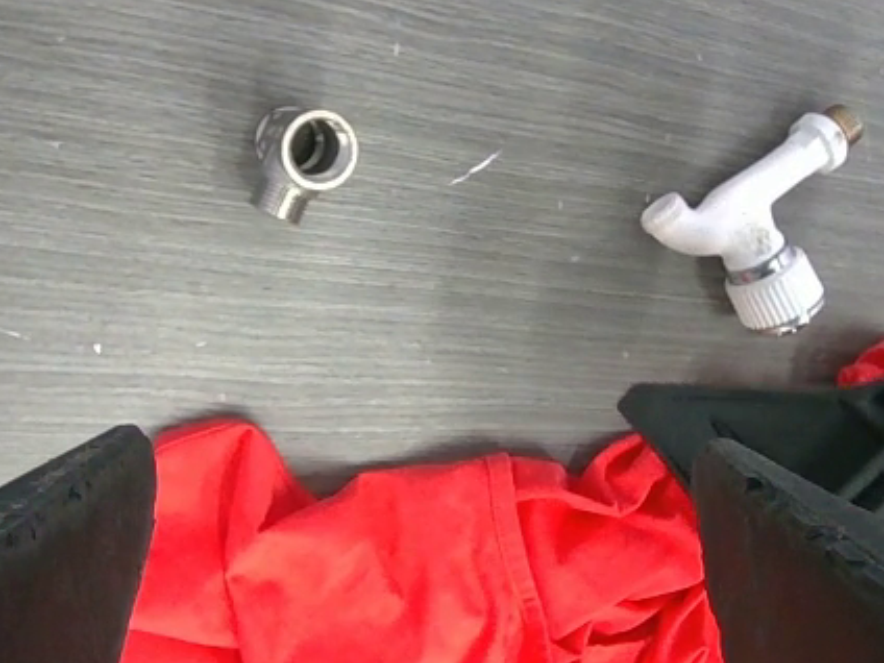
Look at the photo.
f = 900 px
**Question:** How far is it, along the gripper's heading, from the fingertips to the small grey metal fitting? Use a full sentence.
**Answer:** The along-axis distance from the fingertips to the small grey metal fitting works out to 164 mm.

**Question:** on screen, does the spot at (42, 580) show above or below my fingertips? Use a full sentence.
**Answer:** In the picture, the spot at (42, 580) is below the fingertips.

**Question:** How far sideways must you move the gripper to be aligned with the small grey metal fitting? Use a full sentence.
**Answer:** Taken left-right from the claw, the small grey metal fitting is located 40 mm to the left.

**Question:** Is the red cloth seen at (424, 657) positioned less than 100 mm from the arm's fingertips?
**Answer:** No

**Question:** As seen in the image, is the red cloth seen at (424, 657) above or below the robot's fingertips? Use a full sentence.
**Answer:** The red cloth seen at (424, 657) appears below the robot's fingertips in the image.

